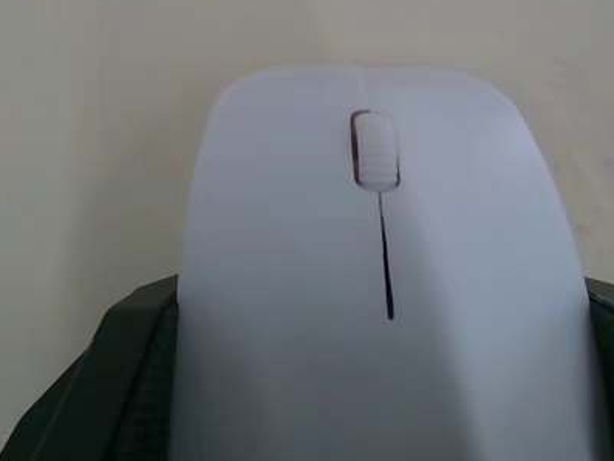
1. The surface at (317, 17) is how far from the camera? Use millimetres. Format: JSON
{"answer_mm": 129}
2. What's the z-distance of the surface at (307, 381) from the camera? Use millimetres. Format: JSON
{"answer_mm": 76}
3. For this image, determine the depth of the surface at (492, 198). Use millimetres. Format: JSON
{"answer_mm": 90}
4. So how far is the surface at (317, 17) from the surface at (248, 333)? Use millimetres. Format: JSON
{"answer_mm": 77}
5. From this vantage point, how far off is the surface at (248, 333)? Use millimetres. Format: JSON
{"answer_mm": 80}
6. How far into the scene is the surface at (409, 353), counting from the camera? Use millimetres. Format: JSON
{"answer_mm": 77}
